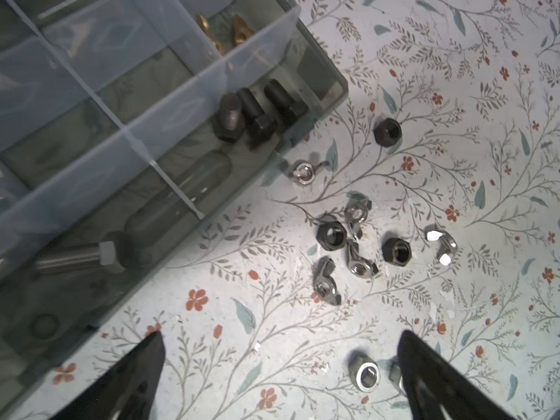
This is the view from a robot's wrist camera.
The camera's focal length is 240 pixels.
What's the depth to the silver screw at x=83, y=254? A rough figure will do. ~15 cm
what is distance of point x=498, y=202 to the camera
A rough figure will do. ~28 cm
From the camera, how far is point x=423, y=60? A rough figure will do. ~27 cm
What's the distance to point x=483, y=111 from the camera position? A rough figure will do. ~29 cm
